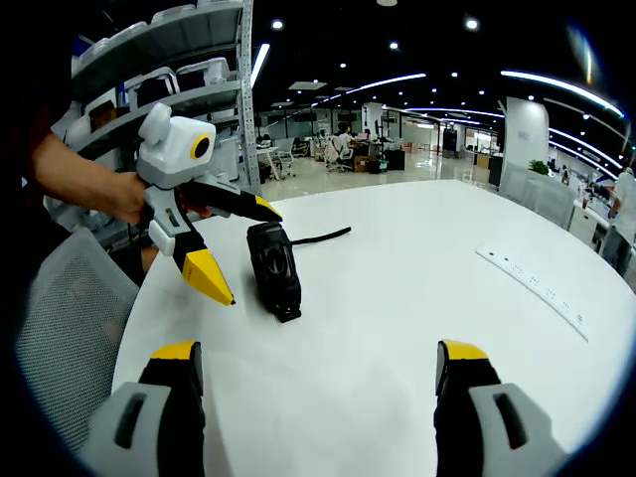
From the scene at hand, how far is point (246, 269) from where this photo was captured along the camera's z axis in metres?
0.300

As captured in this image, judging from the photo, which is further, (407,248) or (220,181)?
(407,248)

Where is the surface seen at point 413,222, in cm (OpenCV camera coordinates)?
(19.6, -5.1, 41.9)

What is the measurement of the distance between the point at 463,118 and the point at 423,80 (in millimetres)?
2314

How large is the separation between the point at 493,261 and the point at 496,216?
0.291 meters

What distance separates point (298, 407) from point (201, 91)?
42.79 inches

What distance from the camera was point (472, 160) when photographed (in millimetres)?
4643

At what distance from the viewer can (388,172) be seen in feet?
14.543

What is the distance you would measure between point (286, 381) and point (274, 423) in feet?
0.140

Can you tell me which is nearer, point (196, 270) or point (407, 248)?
point (196, 270)

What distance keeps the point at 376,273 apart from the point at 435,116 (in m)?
7.499

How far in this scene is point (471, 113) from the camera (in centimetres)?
445.0

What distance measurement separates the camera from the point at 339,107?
17.868ft

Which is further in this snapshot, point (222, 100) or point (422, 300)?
point (222, 100)

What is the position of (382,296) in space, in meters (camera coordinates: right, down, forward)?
(0.072, 0.061, 0.240)

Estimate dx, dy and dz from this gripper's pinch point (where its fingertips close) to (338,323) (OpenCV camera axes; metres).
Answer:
(0.013, 0.020, 0.084)

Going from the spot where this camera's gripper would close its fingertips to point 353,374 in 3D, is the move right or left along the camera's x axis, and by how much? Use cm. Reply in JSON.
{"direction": "right", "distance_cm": 2.3}

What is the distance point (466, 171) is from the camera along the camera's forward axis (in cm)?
419.5

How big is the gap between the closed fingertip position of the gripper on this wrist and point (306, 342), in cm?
7.6

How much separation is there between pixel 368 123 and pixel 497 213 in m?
6.012

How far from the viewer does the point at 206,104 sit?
0.853 meters

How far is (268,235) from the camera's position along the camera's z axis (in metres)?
0.215

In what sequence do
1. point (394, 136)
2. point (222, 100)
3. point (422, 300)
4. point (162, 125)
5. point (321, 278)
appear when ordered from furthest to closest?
point (394, 136) > point (222, 100) > point (321, 278) > point (422, 300) > point (162, 125)

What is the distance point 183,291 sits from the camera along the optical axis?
0.255 m

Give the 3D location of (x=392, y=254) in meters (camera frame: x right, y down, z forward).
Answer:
(0.109, 0.014, 0.316)

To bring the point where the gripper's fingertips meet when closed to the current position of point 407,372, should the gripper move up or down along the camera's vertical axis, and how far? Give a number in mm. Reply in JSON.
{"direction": "down", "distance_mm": 51}

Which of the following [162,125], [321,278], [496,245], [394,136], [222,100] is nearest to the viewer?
[162,125]
